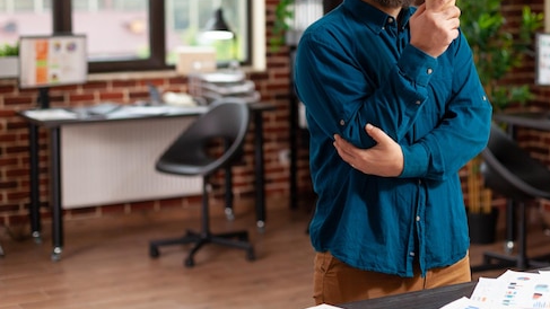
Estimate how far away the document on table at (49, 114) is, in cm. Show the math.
Edge pixels: (23, 115), (76, 113)
Real size ~ 31.6 cm
Size in the image = sqrt((76 - 23)**2 + (115 - 113)**2) = 53 px
Focal length ~ 980 px
Depth = focal length * real size / size in the image = 980 * 31.6 / 53 = 584.3 cm
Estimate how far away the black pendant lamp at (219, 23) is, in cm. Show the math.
Edge pixels: (201, 35), (235, 35)
Real size ~ 22.7 cm
Size in the image = 235 - 201 = 34 px
Depth = focal length * real size / size in the image = 980 * 22.7 / 34 = 654.3 cm
